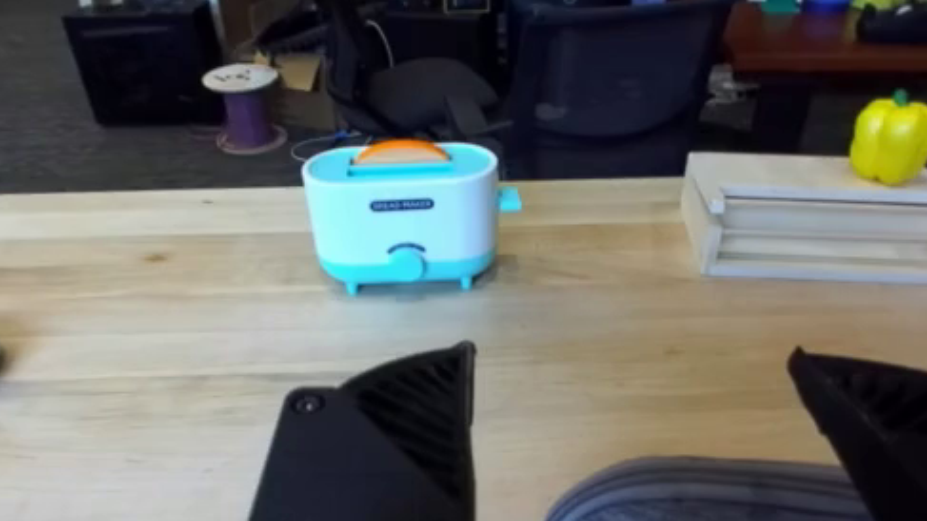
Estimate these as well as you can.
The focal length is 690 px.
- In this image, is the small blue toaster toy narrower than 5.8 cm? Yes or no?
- no
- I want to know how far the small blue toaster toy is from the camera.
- Looks like 46.5 cm.
